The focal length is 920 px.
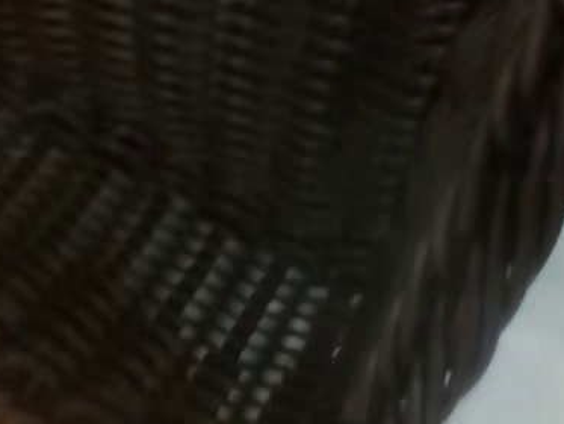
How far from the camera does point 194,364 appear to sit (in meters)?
0.256

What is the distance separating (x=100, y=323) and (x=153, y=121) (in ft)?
0.227

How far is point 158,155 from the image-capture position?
29.6 centimetres

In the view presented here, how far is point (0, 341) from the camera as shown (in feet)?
0.820

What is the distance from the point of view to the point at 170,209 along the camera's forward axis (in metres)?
0.295

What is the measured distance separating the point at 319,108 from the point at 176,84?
0.048 metres

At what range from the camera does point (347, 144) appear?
0.867 feet

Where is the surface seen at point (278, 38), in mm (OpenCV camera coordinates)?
(-1, -49, 260)

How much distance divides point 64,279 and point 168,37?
3.11 inches

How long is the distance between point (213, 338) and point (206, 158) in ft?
0.191

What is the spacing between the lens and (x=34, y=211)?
28.5cm

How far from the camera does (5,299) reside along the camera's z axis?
260 millimetres

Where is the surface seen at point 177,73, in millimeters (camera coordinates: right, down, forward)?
(-32, -42, 280)

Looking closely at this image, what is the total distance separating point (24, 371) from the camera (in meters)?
0.245
